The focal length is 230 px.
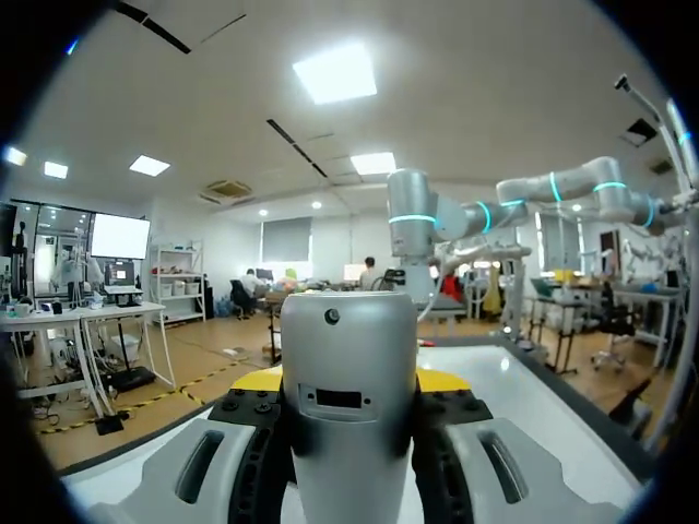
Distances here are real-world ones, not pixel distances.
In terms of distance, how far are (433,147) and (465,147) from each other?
0.465m

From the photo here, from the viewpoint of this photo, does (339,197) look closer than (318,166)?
No

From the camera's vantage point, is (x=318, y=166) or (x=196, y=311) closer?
(x=318, y=166)

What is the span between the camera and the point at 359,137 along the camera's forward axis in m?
2.512

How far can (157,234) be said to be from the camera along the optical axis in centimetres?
328.4

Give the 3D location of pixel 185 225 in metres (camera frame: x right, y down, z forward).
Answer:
(-3.617, -0.949, 3.895)

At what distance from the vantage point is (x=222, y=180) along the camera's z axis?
330.4cm

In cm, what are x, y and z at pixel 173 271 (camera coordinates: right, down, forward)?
(-354.0, 2.6, 348.7)

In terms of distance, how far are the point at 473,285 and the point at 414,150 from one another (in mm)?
2956

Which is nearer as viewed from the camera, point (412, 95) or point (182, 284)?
point (412, 95)

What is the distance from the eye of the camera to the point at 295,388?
7.2 centimetres

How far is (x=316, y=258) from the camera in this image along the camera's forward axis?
515.9 cm

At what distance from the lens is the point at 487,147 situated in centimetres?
242.5

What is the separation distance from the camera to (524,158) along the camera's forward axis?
243.6 cm

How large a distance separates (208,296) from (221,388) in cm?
342.6

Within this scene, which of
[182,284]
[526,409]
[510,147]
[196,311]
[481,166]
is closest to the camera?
[526,409]

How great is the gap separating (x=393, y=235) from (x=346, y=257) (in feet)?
15.192

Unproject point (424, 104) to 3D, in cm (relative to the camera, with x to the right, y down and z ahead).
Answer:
(69.5, -166.6, 181.1)

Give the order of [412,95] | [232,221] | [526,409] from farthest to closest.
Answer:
[232,221]
[412,95]
[526,409]

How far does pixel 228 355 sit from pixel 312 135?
112.49 inches

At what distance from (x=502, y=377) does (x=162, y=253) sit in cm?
522.6

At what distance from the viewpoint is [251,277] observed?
506.1 centimetres

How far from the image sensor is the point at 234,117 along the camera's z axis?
181.8 centimetres
